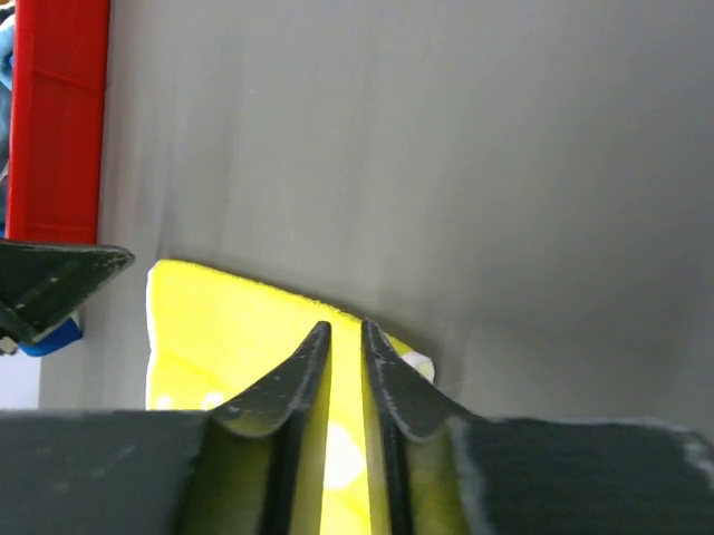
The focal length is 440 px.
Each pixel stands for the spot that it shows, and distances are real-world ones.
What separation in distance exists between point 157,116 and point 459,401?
33.7 cm

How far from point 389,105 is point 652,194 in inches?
4.33

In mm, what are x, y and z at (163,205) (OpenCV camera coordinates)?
(-156, -53, 351)

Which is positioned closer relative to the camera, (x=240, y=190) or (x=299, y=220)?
(x=299, y=220)

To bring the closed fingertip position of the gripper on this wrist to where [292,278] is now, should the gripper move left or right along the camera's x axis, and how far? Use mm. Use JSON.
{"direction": "left", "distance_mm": 31}

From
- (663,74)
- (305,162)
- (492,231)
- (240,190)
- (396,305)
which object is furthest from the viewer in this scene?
(240,190)

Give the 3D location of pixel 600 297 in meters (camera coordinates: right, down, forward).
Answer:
(0.074, 0.008, 0.132)

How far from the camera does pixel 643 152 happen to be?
0.125 m

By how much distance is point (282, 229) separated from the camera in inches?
9.53

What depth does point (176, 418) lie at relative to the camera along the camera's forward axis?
0.033 metres

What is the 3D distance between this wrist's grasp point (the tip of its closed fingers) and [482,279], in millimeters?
53

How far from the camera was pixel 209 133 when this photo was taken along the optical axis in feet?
0.994

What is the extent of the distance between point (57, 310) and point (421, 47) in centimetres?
28.1

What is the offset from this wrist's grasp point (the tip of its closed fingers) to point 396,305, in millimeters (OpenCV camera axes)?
(21, -5, 37)

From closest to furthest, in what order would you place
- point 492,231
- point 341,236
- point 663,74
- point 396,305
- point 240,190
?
point 663,74, point 492,231, point 396,305, point 341,236, point 240,190

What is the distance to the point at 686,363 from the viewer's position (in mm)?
117

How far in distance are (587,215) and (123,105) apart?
0.438 metres

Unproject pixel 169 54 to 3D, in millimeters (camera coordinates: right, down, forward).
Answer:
(-153, -177, 352)

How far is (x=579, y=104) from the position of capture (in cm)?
13.8

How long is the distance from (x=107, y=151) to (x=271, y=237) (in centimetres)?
30.7

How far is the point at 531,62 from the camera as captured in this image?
0.149m

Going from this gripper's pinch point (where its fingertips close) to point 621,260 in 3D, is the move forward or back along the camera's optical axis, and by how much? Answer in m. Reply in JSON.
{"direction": "back", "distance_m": 0.020}

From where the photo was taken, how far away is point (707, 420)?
11.4 cm

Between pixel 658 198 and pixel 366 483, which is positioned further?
pixel 366 483

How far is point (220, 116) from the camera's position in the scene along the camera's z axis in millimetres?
292

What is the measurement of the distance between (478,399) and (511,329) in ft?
0.096

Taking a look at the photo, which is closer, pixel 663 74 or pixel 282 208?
pixel 663 74
